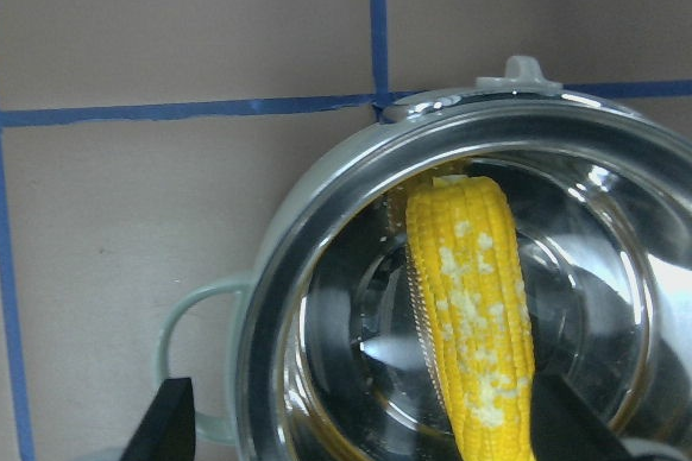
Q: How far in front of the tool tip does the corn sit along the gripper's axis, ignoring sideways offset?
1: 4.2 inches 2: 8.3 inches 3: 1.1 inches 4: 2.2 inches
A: 1
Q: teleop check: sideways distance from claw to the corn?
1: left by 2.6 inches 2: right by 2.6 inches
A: 2
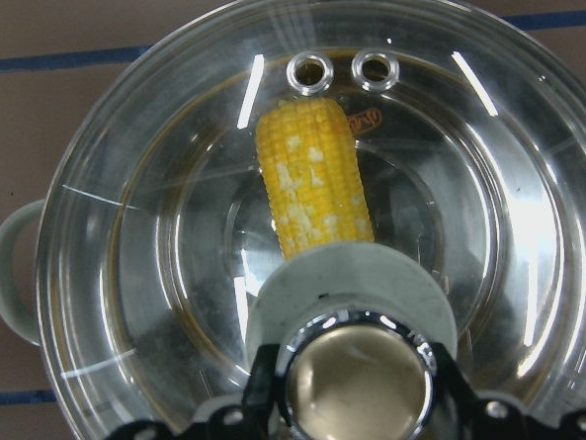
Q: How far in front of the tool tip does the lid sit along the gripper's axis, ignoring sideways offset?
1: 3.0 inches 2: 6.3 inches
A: 1
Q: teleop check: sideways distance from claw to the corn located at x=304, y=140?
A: Left by 0.7 inches
